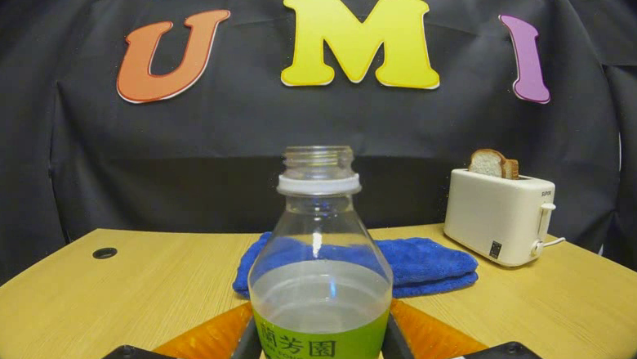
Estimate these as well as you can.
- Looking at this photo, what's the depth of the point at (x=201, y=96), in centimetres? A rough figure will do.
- roughly 47 centimetres
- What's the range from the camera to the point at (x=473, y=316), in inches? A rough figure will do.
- roughly 9 inches
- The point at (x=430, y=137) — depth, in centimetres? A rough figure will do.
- roughly 50 centimetres
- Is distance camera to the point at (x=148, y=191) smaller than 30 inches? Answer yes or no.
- yes
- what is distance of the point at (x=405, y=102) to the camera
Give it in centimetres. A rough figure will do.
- roughly 49 centimetres
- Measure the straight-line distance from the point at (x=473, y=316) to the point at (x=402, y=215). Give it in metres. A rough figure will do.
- roughly 0.33 metres
